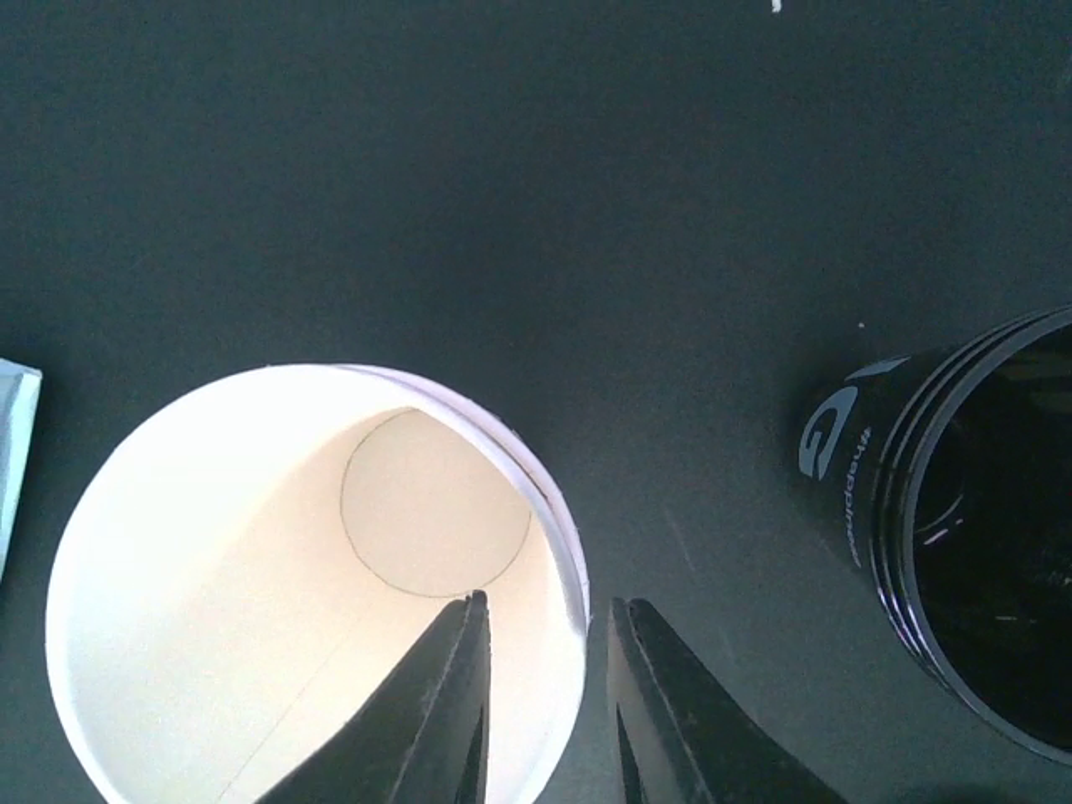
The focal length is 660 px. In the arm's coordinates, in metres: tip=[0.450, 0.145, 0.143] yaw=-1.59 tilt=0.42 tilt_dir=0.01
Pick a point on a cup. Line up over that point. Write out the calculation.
Cup: pixel (270, 540)
Spot straight below the gripper: (548, 624)
Offset right in the picture ~ -0.066 m
Offset up in the picture ~ 0.000 m
Picture right, in the arm's axes = (cos(yaw), sin(yaw)) = (cos(-1.59), sin(-1.59)) = (-0.019, -1.000)
Picture up, in the arm's axes = (-sin(yaw), cos(yaw)) = (1.000, -0.019)
Move = offset right * picture right + offset up * picture up = -0.066 * (-0.019, -1.000) + 0.000 * (1.000, -0.019) = (0.001, 0.066) m
New position = tip + move = (0.450, 0.145) + (0.001, 0.066) = (0.451, 0.211) m
Distance to move = sqrt(0.001**2 + 0.066**2) = 0.066 m
Lined up already (within 0.02 m)? 0.066 >= 0.02, so no
